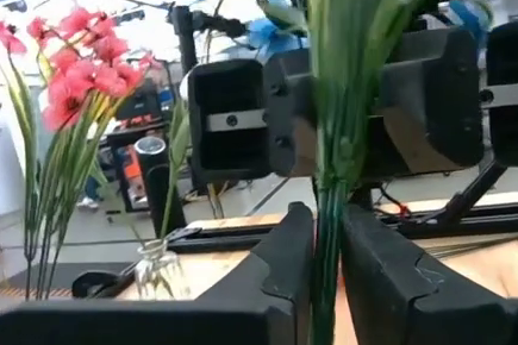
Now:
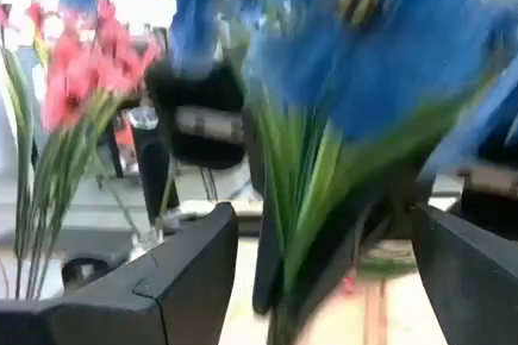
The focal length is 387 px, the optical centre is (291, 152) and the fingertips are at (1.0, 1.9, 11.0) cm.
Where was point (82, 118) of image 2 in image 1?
[84, 118]
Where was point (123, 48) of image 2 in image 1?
[119, 59]
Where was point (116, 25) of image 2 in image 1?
[112, 38]
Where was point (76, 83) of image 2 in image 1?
[76, 88]
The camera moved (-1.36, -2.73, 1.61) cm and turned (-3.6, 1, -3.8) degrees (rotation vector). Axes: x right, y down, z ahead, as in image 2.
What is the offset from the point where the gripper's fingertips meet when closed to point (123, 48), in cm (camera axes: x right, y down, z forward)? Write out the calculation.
In image 1: (119, 59)
Lens distortion: small
Without the rotation = (119, 59) rotated by (3.6, -1, 3.8) degrees = (115, 20)
Disparity in y = 20 - 48 = -28 px
Pixels from centre = 20 - 152 = -132 px
Depth = (focal length * move down - pixels from centre * move ahead) / disparity = (387 * (-2.73) - (-132) * 1.61) / (-28) = (-1056.51 - (-212.52)) / (-28) = -843.99 / (-28) = 30.1 cm
Right of the camera = (x - centre x) * depth / focal length = (123 - 291) * 30.1 / 387 = -13.1 cm
Down from the camera = (y - centre y) * depth / focal length = (48 - 152) * 30.1 / 387 = -8.1 cm
From the fingertips = (right, down, depth) - fingertips = (-13.1, -8.1, 30.1) - (1.0, 1.9, 11.0) = (-14.1, -10.0, 19.1) cm
Between the fingers? no
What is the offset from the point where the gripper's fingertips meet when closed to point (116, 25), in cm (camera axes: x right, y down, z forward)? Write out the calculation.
In image 1: (112, 38)
Lens distortion: small
Without the rotation = (112, 38) rotated by (3.6, -1, 3.8) degrees = (109, -2)
Disparity in y = -2 - 25 = -27 px
Pixels from centre = -2 - 152 = -154 px
Depth = (focal length * move down - pixels from centre * move ahead) / disparity = (387 * (-2.73) - (-154) * 1.61) / (-27) = (-1056.51 - (-247.94)) / (-27) = -808.57 / (-27) = 29.9 cm
Right of the camera ≈ -13.7 cm
Down from the camera ≈ -9.9 cm
From the fingertips = (right, down, depth) - fingertips = (-13.7, -9.9, 29.9) - (1.0, 1.9, 11.0) = (-14.7, -11.8, 18.9) cm
Between the fingers? no
